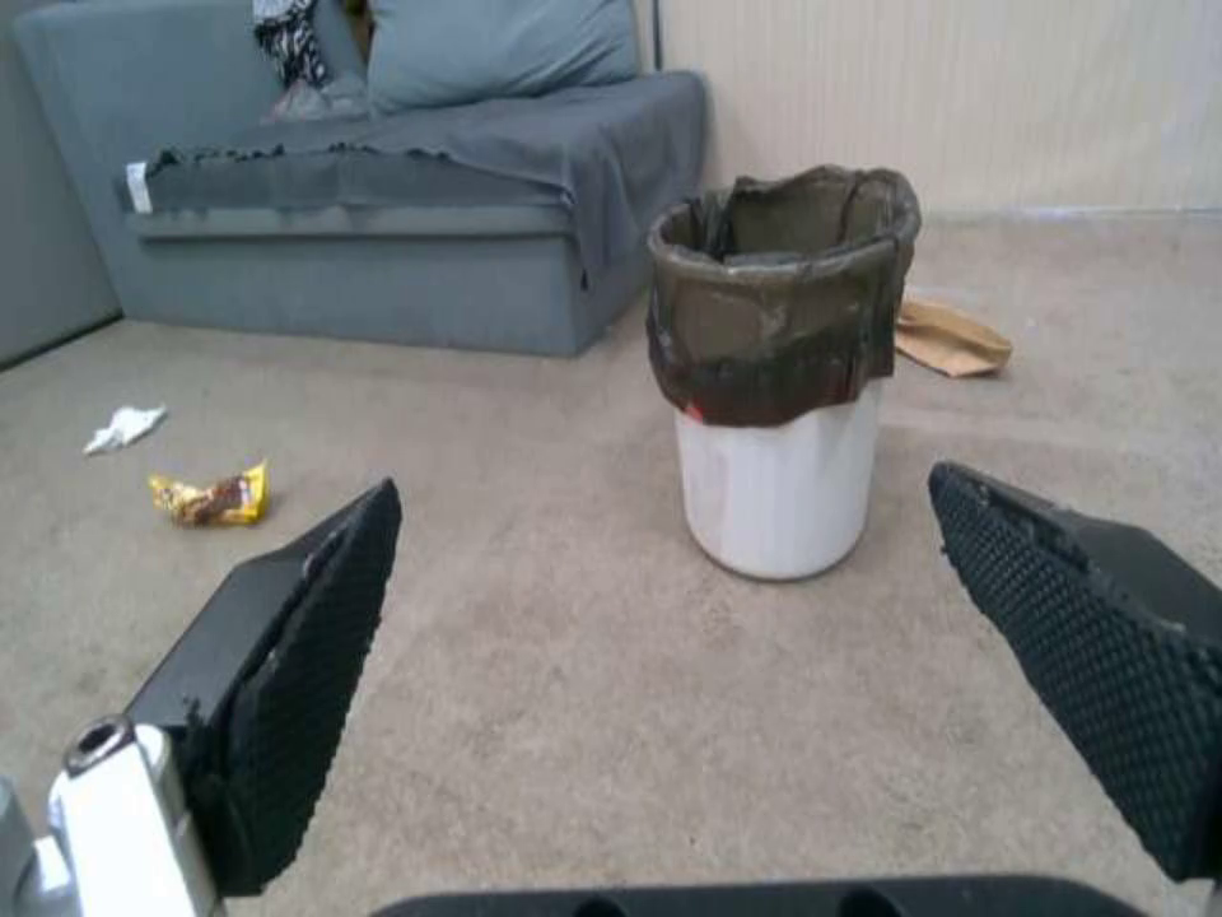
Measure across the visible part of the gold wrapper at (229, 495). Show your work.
Physical span ≈ 15.7 cm
Edge pixels: (154, 505), (270, 491)
Apparent span = √((270 - 154)² + (505 - 491)²) = 117 px
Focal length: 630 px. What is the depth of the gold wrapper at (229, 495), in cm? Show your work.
Depth = focal length · physical span / apparent span = 630 · 15.7 / 117 = 84.5 cm
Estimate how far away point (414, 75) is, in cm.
149.6
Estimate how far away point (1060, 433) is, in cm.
77.4
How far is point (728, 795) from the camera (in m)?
0.455
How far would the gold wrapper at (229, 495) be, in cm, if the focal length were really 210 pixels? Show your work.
Depth = focal length · physical span / apparent span = 210 · 15.7 / 117 = 28.2 cm
